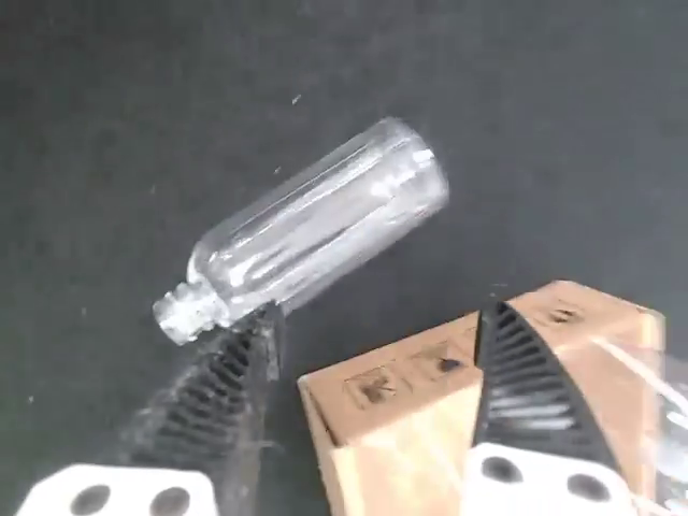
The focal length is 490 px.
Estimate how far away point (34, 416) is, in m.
0.18
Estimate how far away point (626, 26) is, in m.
0.22
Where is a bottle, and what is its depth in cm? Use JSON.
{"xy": [285, 247], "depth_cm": 19.3}
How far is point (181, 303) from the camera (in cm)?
18.7
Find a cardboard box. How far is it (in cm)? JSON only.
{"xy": [390, 413], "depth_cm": 17.8}
